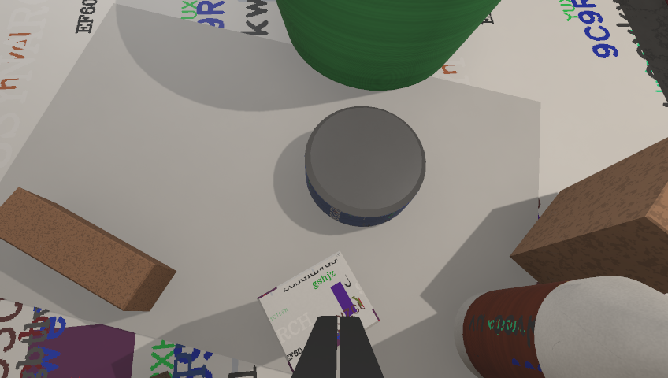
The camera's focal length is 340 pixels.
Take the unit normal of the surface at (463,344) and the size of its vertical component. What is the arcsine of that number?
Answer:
1°
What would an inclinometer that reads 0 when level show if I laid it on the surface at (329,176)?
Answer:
0°
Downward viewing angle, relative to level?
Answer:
70°
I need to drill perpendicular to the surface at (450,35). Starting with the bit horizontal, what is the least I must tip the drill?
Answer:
11°
